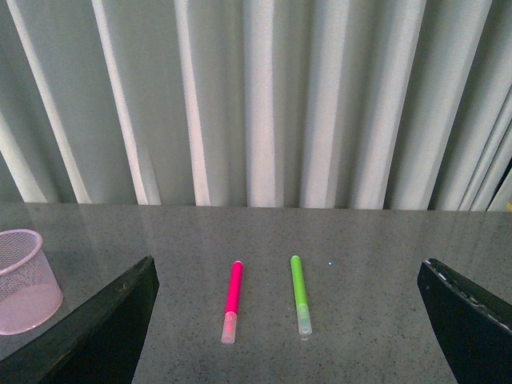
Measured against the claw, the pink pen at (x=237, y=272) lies left.
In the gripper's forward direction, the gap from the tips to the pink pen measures 0.27 meters.
